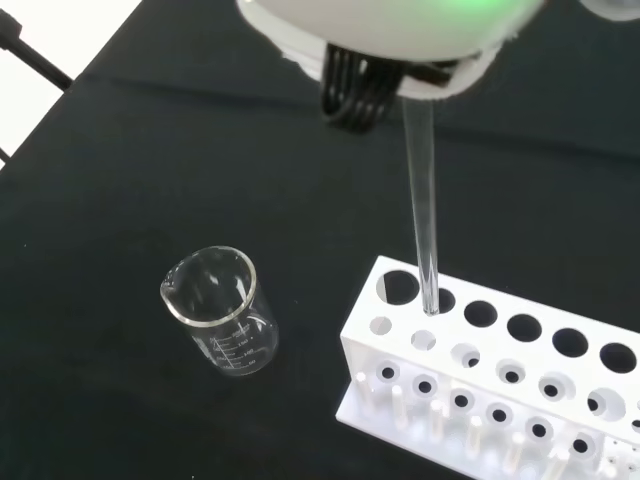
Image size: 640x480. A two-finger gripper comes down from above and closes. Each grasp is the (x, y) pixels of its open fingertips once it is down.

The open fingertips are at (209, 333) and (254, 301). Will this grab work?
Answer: No

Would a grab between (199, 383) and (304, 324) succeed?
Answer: No

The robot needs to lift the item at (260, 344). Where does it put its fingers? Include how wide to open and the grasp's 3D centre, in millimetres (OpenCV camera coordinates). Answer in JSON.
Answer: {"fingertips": [[168, 333], [271, 275]], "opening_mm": 90, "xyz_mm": [-79, 49, 473]}

